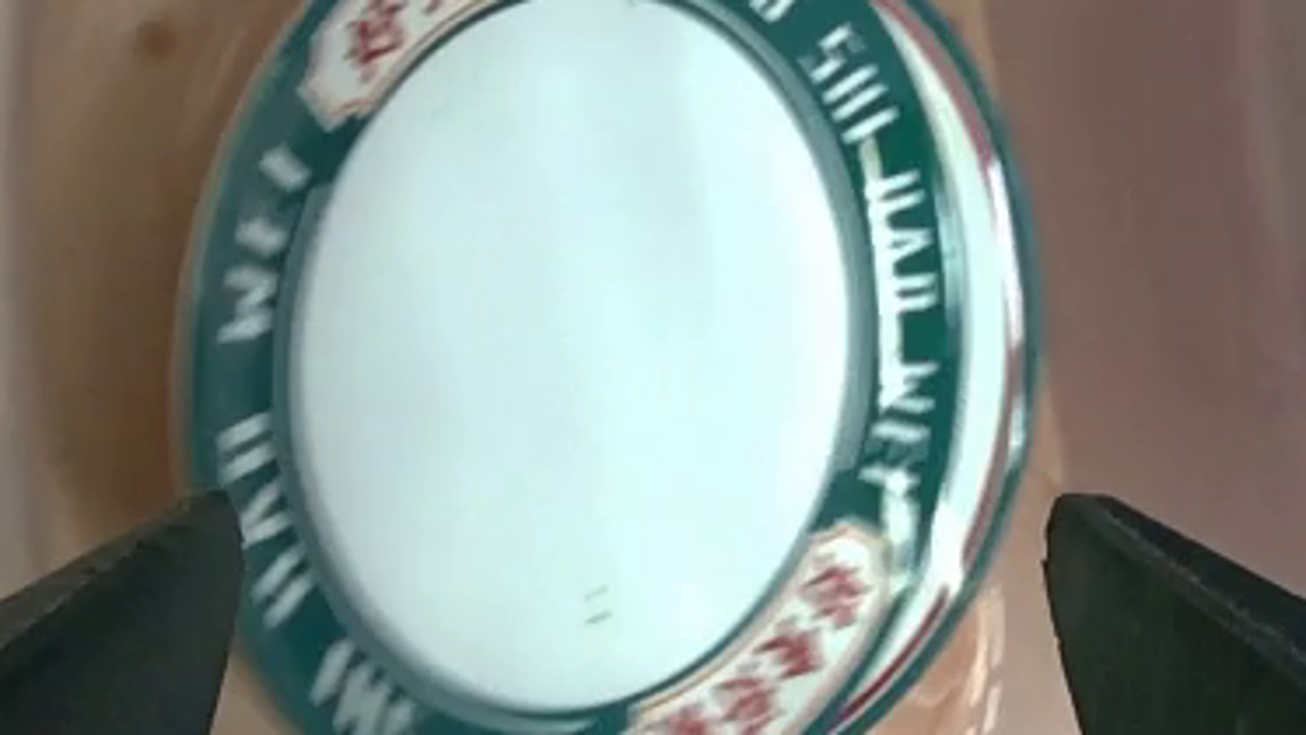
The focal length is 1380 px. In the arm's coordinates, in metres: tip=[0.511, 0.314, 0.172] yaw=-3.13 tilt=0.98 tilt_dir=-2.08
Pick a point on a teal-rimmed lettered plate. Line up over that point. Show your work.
Teal-rimmed lettered plate: at (610, 320)
Going straight down, the gripper lands at: (197, 413)
Gap right in the picture ≈ 0.093 m
Gap up in the picture ≈ 0.015 m
Picture right, in the arm's axes = (cos(yaw), sin(yaw)) = (cos(-3.13), sin(-3.13)) = (-1.000, -0.012)
Picture up, in the arm's axes = (-sin(yaw), cos(yaw)) = (0.012, -1.000)
Move = gap right × picture right + gap up × picture up = 0.093 × (-1.000, -0.012) + 0.015 × (0.012, -1.000) = (-0.093, -0.016) m
Goal = tip + move = (0.511, 0.314) + (-0.093, -0.016) = (0.418, 0.298) m
Distance to move = √((-0.093)² + (-0.016)²) = 0.094 m
Lined up to begin with (within 0.02 m)? 0.094 ≥ 0.02, so no
